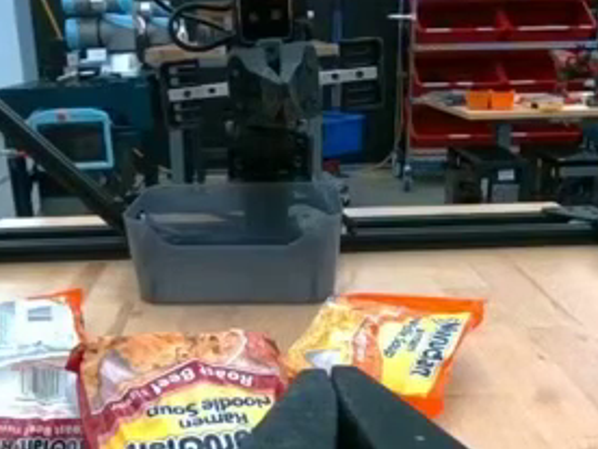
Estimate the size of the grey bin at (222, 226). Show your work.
Physical size ~ 18.0 cm
Opposite edges: (128, 242), (339, 242)
Apparent size = 339 - 128 = 211 px
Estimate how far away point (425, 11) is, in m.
3.845
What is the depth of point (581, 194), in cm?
290.1
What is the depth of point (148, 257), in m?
0.600
